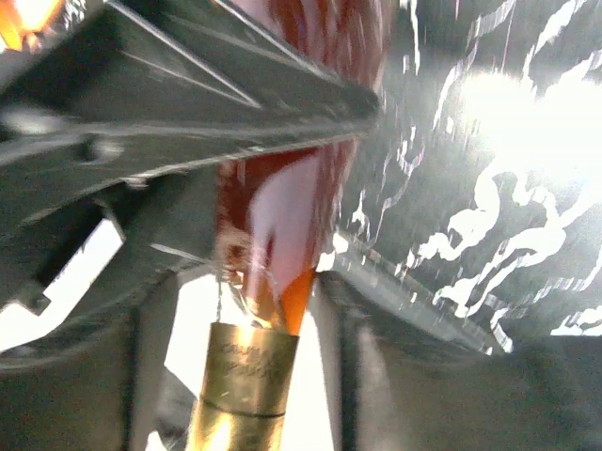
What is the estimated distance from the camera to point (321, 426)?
52.7cm

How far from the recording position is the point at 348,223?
36.9cm

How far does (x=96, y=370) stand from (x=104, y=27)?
0.088 meters

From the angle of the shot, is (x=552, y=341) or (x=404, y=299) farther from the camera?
(x=404, y=299)

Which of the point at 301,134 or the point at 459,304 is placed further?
the point at 459,304

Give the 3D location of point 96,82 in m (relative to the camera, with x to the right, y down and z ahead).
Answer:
(-0.056, -0.039, 0.107)

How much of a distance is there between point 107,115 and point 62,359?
64mm

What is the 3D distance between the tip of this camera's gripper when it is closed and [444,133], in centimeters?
19.7

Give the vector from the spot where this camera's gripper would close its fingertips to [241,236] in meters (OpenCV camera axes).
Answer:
(0.001, -0.016, -0.025)

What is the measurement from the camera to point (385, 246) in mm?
358

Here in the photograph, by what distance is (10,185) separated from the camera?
0.269ft

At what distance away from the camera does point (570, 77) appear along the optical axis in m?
0.232

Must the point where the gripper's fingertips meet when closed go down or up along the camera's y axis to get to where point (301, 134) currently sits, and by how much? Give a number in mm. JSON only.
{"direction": "up", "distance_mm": 44}

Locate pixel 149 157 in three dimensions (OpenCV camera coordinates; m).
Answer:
(-0.039, -0.017, 0.101)

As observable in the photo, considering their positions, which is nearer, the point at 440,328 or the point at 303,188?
the point at 303,188

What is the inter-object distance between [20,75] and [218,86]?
0.048 meters

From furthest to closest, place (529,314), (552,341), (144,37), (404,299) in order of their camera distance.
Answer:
(404,299)
(529,314)
(144,37)
(552,341)

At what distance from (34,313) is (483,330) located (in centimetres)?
31.9

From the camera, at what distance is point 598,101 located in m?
0.230

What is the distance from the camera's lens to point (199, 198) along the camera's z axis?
176mm

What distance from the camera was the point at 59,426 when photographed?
5.8 centimetres

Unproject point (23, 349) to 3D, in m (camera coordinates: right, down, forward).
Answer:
(-0.054, 0.024, 0.074)

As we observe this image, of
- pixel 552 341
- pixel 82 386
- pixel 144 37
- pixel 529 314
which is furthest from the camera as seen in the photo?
pixel 529 314

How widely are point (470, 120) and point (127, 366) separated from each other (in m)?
0.255

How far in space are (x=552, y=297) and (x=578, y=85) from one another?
0.142m

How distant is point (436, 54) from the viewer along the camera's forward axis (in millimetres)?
264

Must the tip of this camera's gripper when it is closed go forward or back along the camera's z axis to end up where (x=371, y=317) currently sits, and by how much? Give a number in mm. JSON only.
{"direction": "back", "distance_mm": 49}
